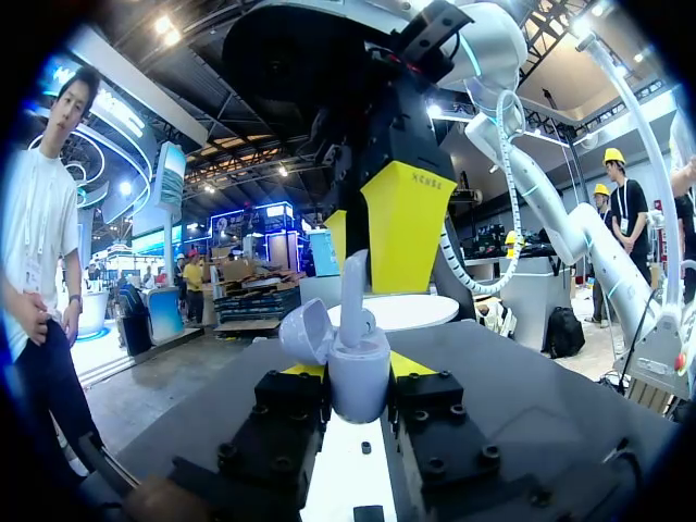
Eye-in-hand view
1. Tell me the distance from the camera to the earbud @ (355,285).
80 mm.
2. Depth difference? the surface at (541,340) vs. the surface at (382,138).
1362 mm.
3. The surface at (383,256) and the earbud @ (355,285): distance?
18 mm.
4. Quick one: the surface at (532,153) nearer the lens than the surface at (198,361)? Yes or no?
No.
